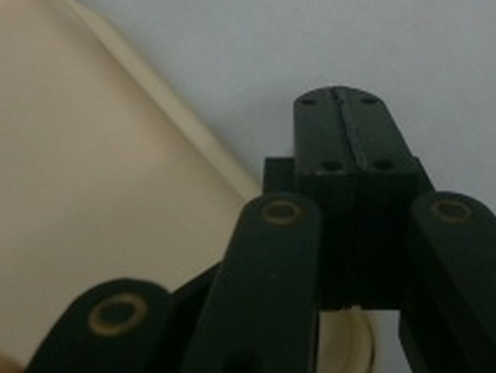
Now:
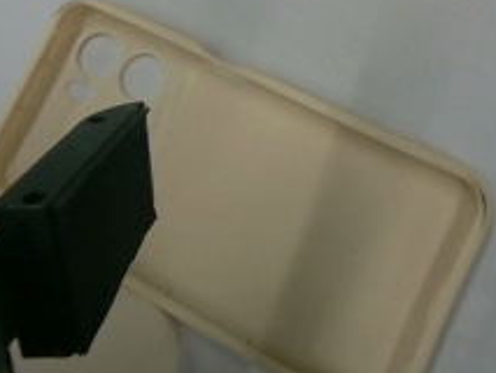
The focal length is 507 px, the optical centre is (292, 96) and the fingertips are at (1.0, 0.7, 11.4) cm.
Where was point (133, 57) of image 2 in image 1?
out of view
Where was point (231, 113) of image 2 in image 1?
[44, 72]
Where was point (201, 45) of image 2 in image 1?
out of view
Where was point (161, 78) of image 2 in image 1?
out of view
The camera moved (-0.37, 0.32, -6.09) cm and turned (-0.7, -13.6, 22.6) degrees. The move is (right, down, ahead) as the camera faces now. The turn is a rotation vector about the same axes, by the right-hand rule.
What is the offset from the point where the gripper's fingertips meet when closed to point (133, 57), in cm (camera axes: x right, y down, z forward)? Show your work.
In image 1: out of view, so can't triangulate
Estimated depth ≈ 19.1 cm
Right of the camera = (x − centre x) × depth / focal length = (133 − 292) × 19.1 / 507 = -6.0 cm
Down from the camera = (y − centre y) × depth / focal length = (57 − 96) × 19.1 / 507 = -1.5 cm
Offset = (right, down, depth) − fingertips = (-6.0, -1.5, 19.1) − (1.0, 0.7, 11.4) = (-7.0, -2.2, 7.7) cm
Would the fingertips close on that exact spot? no
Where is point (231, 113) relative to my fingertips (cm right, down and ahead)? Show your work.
In image 1: (44, 72)
Lens distortion: small
Corrected for the turn = (44, 72) rotated by (0.7, 13.6, -22.6) degrees = (185, 135)
Disparity in x = 185 − 231 = -46 px
Pixels from centre = 185 − 292 = -107 px
Depth = (focal length × move right − pixels from centre × move ahead) / disparity = (507 × (-0.37) − (-107) × (-6.09)) / (-46) = (-187.59 − 651.63) / (-46) = -839.22 / (-46) = 18.2 cm
Right of the camera = (x − centre x) × depth / focal length = (231 − 292) × 18.2 / 507 = -2.2 cm
Down from the camera = (y − centre y) × depth / focal length = (113 − 96) × 18.2 / 507 = 0.6 cm
Offset = (right, down, depth) − fingertips = (-2.2, 0.6, 18.2) − (1.0, 0.7, 11.4) = (-3.2, -0.1, 6.8) cm
Would the fingertips close on that exact spot? no
